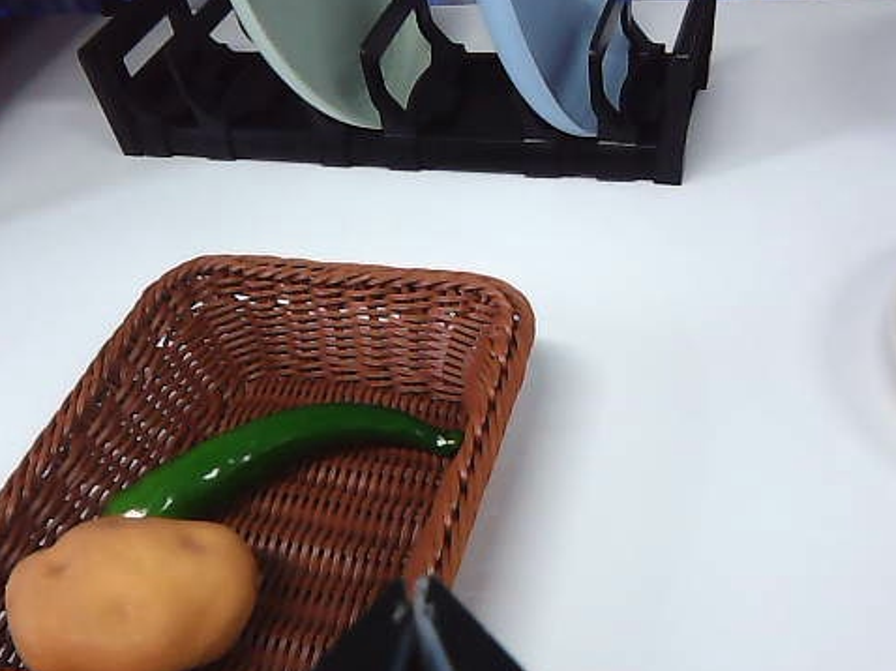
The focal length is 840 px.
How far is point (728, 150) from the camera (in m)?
0.53
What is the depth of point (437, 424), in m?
0.41
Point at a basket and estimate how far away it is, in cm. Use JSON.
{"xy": [233, 338], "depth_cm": 44.0}
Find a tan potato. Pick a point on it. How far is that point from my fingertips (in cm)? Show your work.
Where the fingertips would meet: pixel (415, 601), depth ≈ 13.4 cm
Tan potato: pixel (135, 600), depth ≈ 29.8 cm
Ahead = object depth − fingertip depth = 29.8 − 13.4 = 16.4 cm
Right of the fingertips ≈ -9.9 cm
Down from the fingertips ≈ 3.1 cm
Total distance = √(ahead² + right² + down²) = √(16.4² + (-9.9)² + 3.1²) = 19.4 cm
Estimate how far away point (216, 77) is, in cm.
64.9
